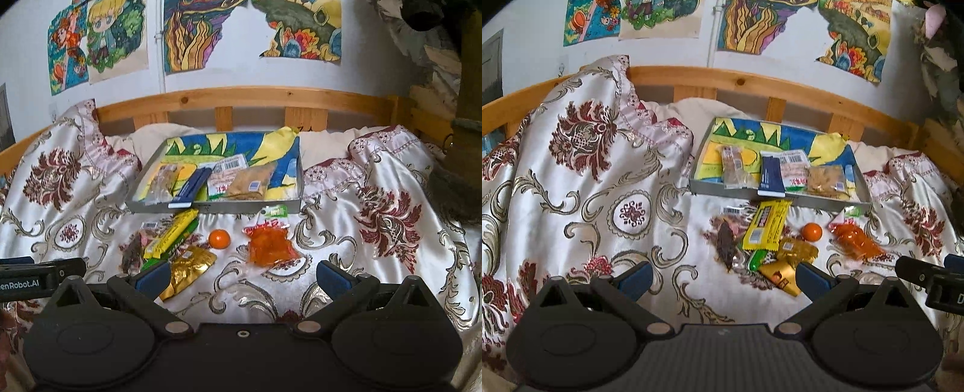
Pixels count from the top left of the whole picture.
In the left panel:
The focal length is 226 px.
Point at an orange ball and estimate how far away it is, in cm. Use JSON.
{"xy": [219, 239], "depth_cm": 34.5}
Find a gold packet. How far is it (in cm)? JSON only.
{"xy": [190, 267], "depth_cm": 30.9}
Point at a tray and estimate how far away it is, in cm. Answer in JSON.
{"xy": [210, 208], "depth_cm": 40.1}
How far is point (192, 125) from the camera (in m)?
0.617
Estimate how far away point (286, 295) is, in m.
0.214
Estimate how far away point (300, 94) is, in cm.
52.8
